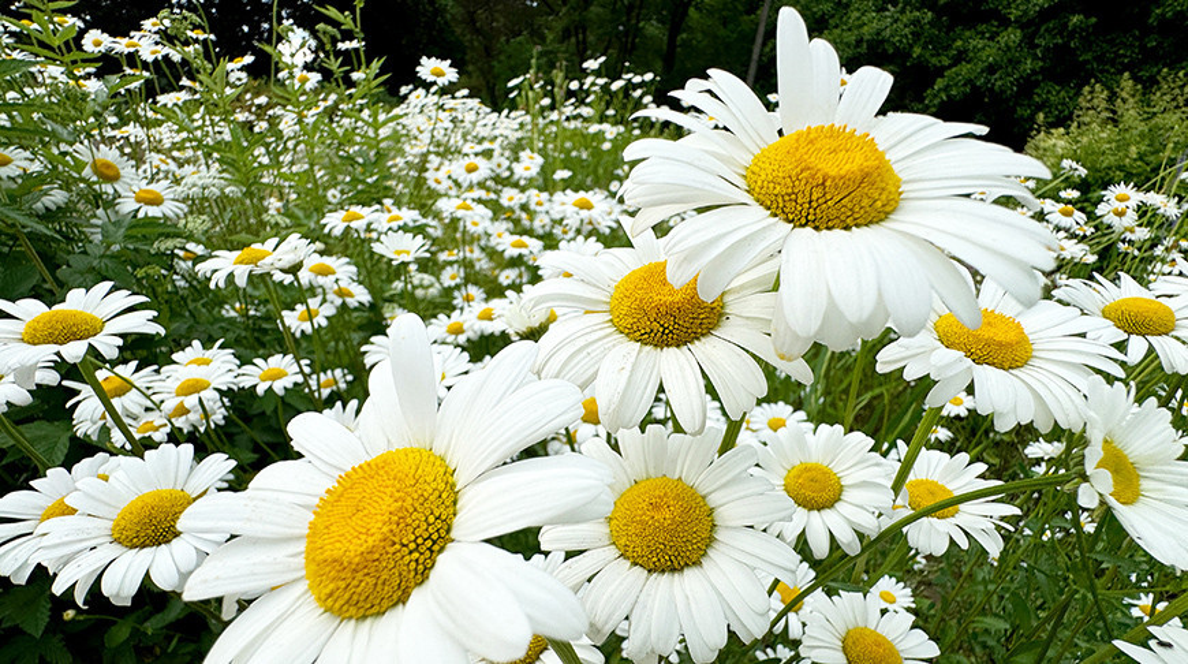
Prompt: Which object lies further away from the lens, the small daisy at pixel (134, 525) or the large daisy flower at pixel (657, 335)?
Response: the small daisy

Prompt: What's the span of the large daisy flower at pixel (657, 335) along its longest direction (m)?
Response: 0.065m

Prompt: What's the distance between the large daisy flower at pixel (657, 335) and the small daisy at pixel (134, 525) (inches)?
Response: 6.7in

